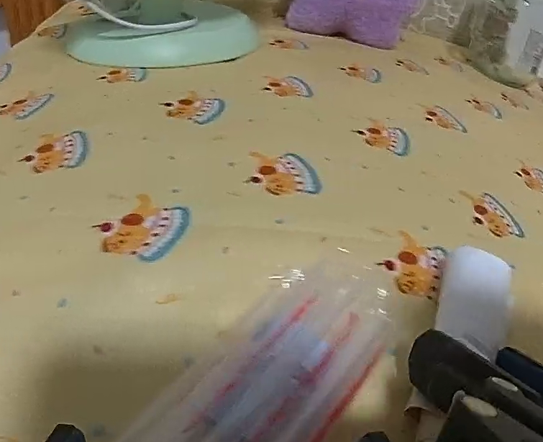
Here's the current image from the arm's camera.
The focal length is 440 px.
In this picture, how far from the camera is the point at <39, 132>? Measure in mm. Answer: 230mm
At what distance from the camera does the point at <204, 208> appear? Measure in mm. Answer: 191mm
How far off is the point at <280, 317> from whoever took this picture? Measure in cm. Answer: 15.1cm
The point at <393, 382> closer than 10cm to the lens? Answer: no
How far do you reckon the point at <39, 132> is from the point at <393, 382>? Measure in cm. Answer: 22.4cm
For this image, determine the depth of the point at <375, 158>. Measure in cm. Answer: 24.6cm
